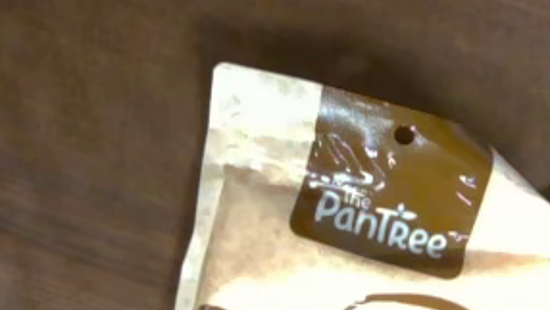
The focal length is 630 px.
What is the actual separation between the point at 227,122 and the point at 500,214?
115mm

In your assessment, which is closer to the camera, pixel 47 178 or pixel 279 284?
pixel 279 284

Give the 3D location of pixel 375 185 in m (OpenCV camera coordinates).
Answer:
(0.040, 0.012, 0.247)

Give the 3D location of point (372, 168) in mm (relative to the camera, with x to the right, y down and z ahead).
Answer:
(38, 5, 245)

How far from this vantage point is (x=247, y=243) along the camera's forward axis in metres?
0.257

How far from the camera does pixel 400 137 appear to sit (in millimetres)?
240

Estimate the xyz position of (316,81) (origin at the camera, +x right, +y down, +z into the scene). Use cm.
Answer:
(1.8, -3.2, 27.1)

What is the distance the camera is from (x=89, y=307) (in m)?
0.277

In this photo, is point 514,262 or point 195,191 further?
point 195,191

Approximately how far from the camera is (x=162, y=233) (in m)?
0.275

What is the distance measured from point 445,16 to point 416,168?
7.4 cm

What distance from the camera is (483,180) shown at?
0.234 metres

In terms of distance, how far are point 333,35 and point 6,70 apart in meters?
0.146

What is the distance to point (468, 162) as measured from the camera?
235mm

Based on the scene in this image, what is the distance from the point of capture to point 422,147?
9.35 inches

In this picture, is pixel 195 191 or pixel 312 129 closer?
pixel 312 129

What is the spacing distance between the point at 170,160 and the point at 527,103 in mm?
158

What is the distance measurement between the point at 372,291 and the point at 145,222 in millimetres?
102

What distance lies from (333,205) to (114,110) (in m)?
0.105

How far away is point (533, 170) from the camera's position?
0.877 ft

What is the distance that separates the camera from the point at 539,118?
267mm
